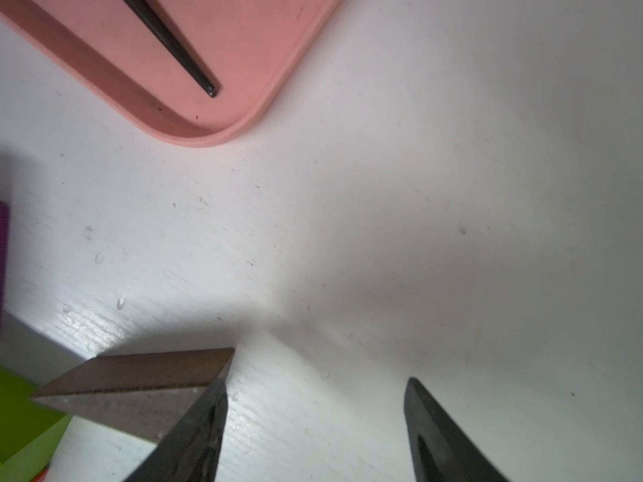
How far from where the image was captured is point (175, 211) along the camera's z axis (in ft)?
0.391

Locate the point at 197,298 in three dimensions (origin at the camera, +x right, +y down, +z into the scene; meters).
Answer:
(-0.056, 0.024, 0.121)

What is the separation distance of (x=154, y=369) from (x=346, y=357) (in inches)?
3.16

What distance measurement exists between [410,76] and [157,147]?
11.6 cm

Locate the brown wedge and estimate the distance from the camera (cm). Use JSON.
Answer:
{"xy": [150, 372], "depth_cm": 10.6}

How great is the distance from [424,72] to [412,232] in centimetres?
6.6

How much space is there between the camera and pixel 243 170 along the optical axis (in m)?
0.119

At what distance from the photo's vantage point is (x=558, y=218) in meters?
0.124

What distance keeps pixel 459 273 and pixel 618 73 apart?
10.9 cm

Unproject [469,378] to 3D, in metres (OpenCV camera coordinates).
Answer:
(0.068, 0.059, 0.126)

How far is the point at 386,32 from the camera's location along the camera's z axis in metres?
0.118

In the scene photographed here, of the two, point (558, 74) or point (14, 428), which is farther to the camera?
point (558, 74)

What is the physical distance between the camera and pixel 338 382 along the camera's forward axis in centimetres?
12.4

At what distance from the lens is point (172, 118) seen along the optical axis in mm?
113

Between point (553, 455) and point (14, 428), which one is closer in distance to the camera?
point (14, 428)

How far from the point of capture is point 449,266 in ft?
0.405

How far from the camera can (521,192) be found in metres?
0.123
